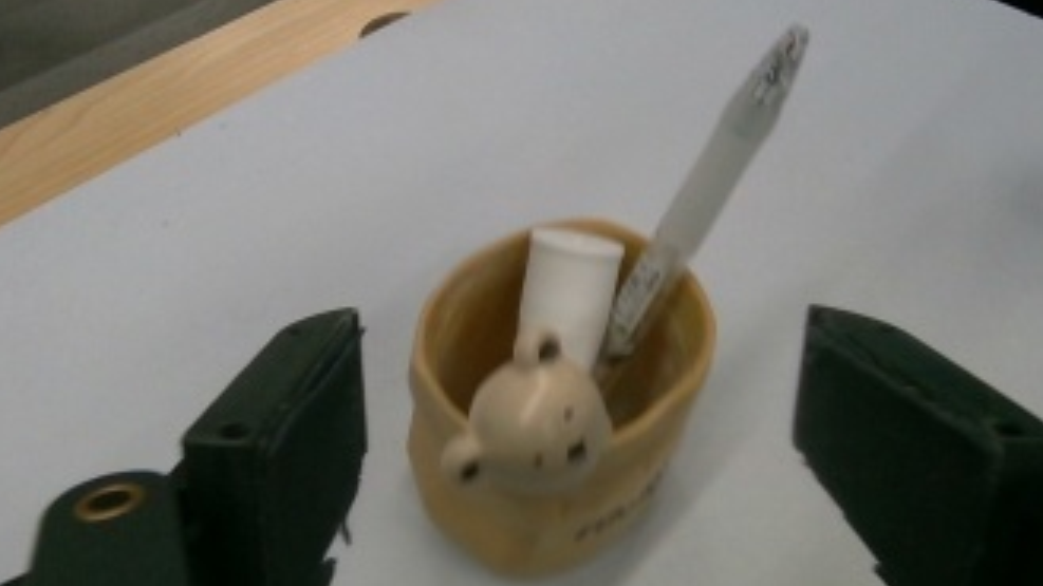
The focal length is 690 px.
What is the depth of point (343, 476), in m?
0.089
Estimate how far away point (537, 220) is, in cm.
29.8
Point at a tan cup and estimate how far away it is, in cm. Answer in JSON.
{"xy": [527, 533], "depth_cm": 17.8}
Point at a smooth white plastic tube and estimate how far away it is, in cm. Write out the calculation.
Location: (575, 258)
Edges: (525, 287), (609, 306)
Size in pixels = √((609 − 525)² + (306 − 287)²) = 86 px
Real size ≈ 2.2 cm
Distance from the camera = focal length × real size / size in pixels = 690 × 2.2 / 86 = 17.7 cm
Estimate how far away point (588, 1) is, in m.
0.396
